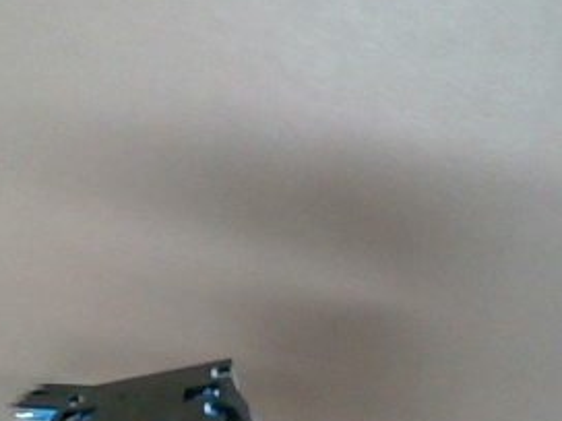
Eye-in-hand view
The camera sees the surface at 193,289 at a depth of 32.1 cm.
From where the picture was taken, the surface at 503,60 is about 29.5 cm away.
The straight-line distance between the surface at 507,52 and the surface at 368,139 is 5.7 cm.
The camera sees the surface at 232,302 at a depth of 32.0 cm.
The depth of the surface at 507,52 is 29.4 cm.
